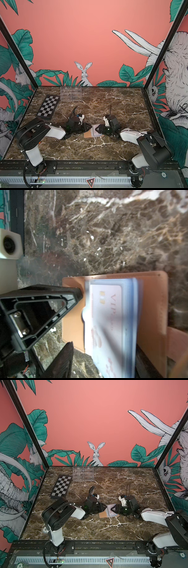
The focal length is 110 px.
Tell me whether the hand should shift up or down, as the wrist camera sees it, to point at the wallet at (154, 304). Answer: Up.
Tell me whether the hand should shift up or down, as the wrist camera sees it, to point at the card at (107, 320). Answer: Up.
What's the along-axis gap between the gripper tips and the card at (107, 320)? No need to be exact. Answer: About 11 mm.
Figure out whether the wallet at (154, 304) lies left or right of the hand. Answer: Right.
